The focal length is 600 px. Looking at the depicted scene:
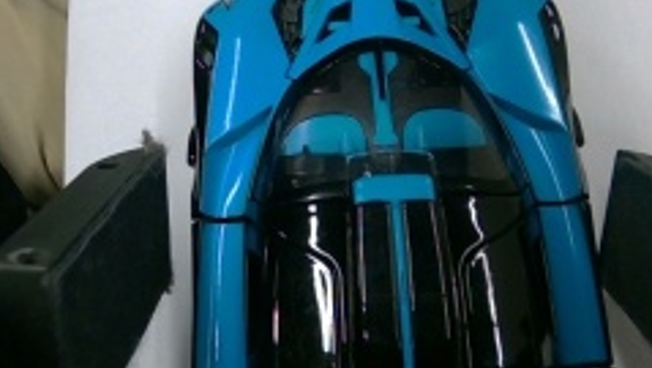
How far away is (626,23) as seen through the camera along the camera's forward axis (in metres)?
0.129

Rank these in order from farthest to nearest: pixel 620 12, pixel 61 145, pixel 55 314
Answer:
pixel 61 145 > pixel 620 12 > pixel 55 314

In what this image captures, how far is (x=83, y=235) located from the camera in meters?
0.069

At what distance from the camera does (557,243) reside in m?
0.092

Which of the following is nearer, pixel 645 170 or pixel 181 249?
pixel 645 170

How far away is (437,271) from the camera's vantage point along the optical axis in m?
0.077

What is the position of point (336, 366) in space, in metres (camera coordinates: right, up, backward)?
(0.001, -0.021, -0.070)

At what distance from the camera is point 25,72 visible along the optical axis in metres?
0.239

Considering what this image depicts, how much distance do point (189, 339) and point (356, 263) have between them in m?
0.051

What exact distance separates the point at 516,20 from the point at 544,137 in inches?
0.89

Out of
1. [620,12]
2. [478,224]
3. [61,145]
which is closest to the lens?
[478,224]

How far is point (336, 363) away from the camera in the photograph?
0.229ft

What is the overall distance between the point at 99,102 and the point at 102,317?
71mm

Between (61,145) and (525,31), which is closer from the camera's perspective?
(525,31)

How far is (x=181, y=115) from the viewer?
5.06 inches

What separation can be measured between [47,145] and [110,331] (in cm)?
18.9

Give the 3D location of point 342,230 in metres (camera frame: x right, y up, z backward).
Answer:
(0.002, -0.006, -0.074)

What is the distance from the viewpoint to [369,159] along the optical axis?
0.088 meters

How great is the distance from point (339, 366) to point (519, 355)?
0.022 meters

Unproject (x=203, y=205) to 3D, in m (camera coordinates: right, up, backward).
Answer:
(-0.018, -0.003, -0.086)

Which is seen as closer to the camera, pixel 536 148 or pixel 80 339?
pixel 80 339

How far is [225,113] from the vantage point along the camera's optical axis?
9.8 cm
